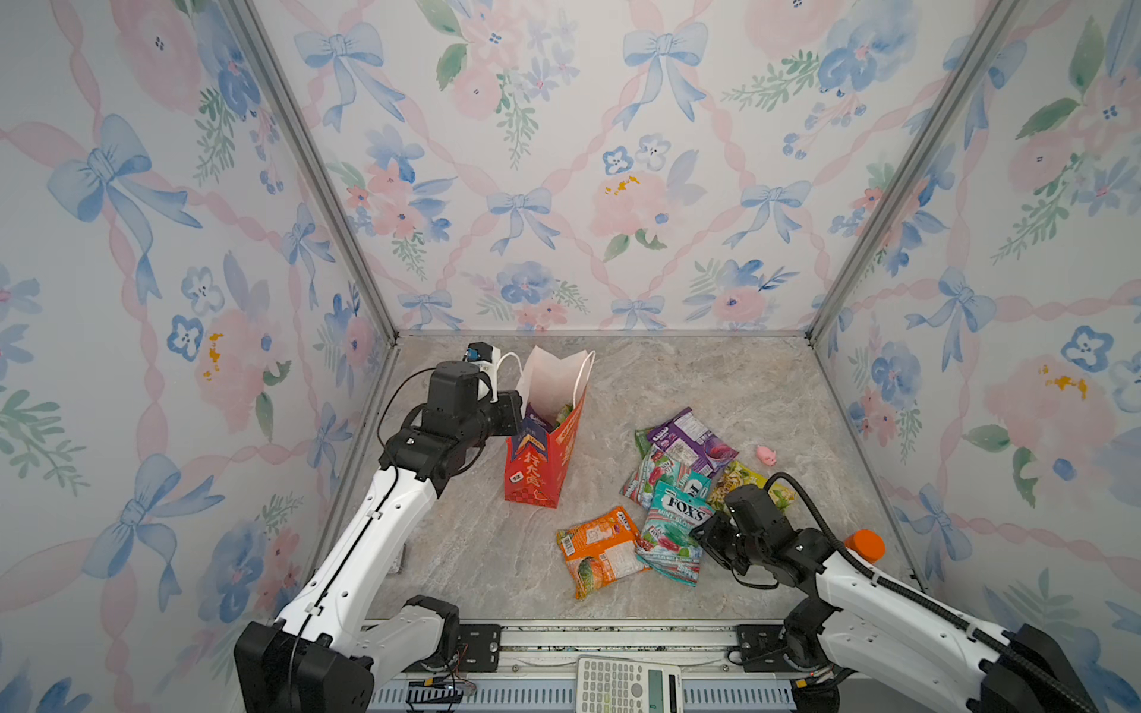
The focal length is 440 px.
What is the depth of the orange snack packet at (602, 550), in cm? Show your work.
Physical size: about 12.0 cm
Edge pixels: (591, 518), (613, 581)
Size in the image = sqrt((613 - 591)^2 + (581 - 518)^2) = 67 px
Depth = focal length * physical size / size in the image = 440 * 12.0 / 67 = 78.8 cm
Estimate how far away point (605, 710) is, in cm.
69.1
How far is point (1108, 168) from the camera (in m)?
0.574
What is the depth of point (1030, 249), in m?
0.675
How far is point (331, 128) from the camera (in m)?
0.853
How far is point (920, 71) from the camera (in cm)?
78.6
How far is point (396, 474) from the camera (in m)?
0.502
